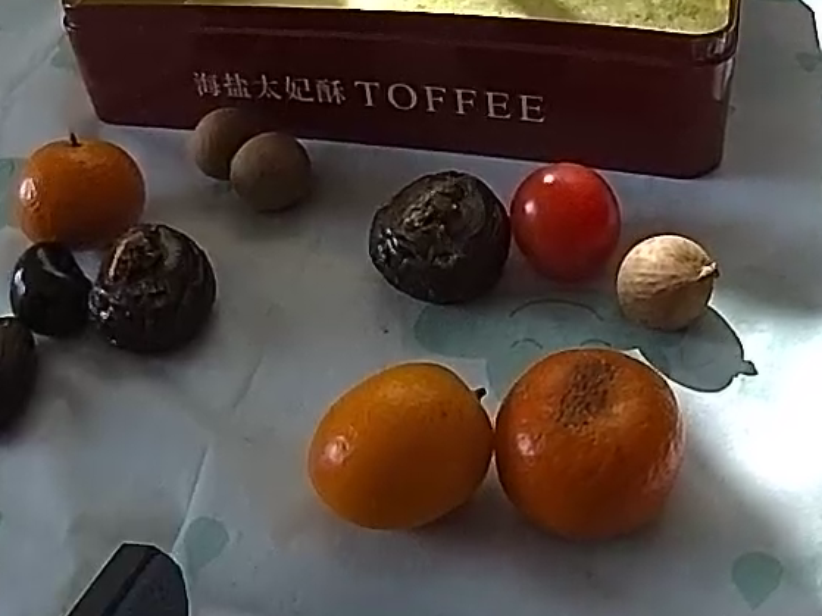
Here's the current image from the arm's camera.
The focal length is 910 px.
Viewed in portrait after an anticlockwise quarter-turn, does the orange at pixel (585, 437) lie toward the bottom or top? Top.
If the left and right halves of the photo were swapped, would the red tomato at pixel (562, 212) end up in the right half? No.
